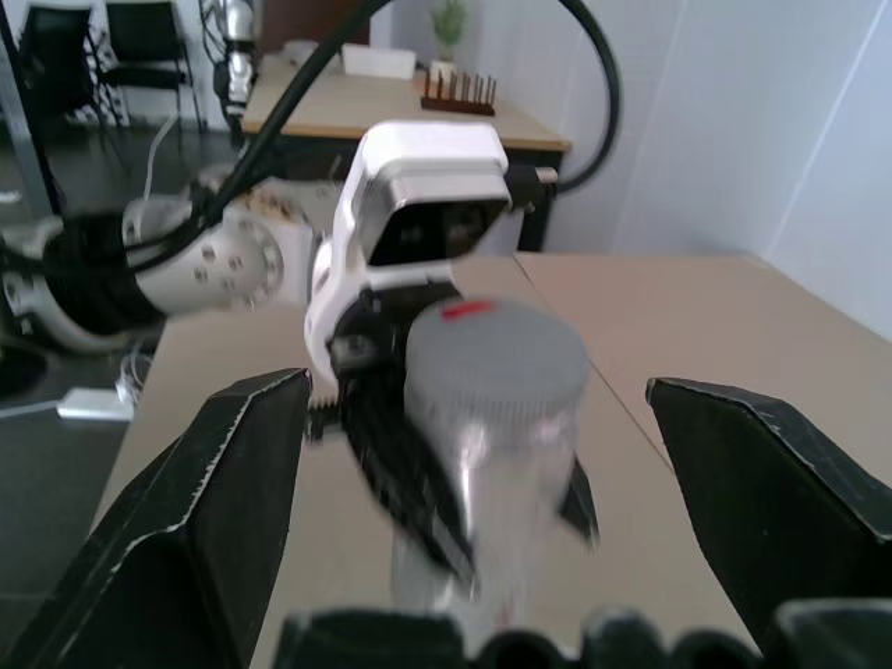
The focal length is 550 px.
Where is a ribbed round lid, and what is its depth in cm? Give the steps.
Location: (494, 358)
Edge pixels: (406, 360), (587, 360)
Span in pixels = 587 − 406 = 181 px
Physical span ≈ 4.6 cm
Depth = focal length × physical span ÷ span in pixels = 550 × 4.6 ÷ 181 = 14.0 cm
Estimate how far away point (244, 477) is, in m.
0.070
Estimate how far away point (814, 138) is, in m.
0.735
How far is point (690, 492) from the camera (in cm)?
9.1
